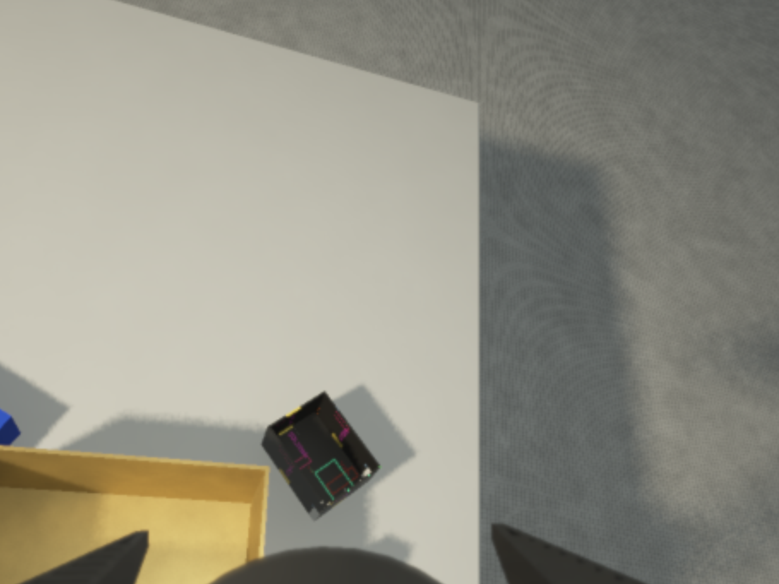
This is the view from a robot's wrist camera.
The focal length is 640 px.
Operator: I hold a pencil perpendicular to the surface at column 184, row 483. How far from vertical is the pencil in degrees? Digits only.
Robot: 90
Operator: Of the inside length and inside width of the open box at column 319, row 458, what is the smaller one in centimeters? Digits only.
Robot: 5
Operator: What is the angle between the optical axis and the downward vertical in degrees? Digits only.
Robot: 37
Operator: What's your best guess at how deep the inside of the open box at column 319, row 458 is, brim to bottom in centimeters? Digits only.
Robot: 4
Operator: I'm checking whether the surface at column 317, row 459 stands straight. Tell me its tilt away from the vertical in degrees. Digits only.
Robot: 90
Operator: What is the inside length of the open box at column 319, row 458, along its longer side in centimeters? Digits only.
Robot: 7
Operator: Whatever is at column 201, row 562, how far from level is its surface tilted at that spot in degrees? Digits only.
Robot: 0
